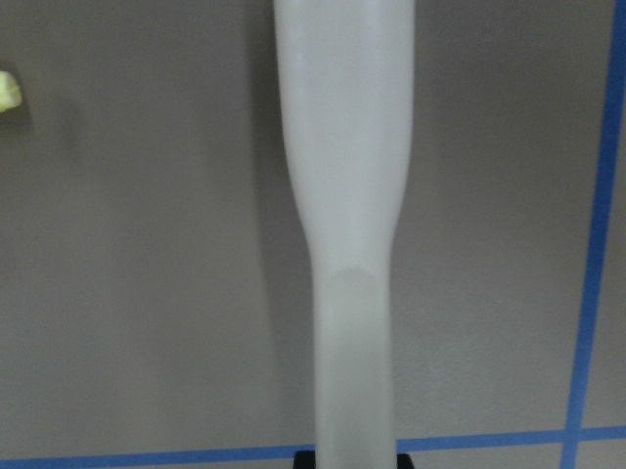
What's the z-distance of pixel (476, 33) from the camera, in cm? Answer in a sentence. The depth of pixel (476, 33) is 22.2cm.
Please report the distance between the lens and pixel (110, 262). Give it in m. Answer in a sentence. Seen from the camera, pixel (110, 262) lies at a depth of 0.259m.
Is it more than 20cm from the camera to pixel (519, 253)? Yep.
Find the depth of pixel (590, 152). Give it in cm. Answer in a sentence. Relative to the camera, pixel (590, 152) sits at a depth of 23.9cm.
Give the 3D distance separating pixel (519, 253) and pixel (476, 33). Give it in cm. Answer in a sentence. Pixel (519, 253) and pixel (476, 33) sit about 12.1cm from each other.
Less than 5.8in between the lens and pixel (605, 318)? Nope.
